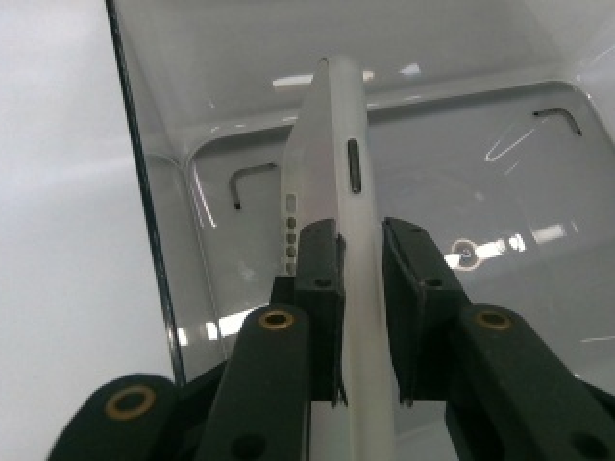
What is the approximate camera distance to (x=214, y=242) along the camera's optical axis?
6.99 inches

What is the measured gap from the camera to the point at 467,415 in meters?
0.069

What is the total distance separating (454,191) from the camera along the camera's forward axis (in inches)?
7.90

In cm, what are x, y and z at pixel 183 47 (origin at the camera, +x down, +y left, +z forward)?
(-9.2, 6.2, 21.0)

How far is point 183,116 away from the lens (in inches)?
7.74

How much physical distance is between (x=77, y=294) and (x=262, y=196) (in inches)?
3.29

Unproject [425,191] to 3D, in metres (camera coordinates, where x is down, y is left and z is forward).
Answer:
(-0.019, -0.057, 0.199)

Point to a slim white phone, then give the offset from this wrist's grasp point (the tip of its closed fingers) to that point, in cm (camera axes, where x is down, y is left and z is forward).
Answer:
(339, 173), offset (-2.0, 0.5, -1.8)

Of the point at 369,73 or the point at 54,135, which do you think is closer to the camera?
the point at 54,135

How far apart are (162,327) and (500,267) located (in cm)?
14.9

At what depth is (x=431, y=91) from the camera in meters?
0.219

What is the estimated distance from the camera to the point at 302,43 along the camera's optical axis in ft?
0.718

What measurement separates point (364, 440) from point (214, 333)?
97 millimetres

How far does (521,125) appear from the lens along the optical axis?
0.719 feet

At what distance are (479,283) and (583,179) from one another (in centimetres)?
8.7

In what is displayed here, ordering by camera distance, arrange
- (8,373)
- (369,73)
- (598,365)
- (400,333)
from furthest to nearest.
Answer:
(369,73), (598,365), (8,373), (400,333)

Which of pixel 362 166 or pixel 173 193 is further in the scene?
pixel 173 193

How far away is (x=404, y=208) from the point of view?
194 millimetres
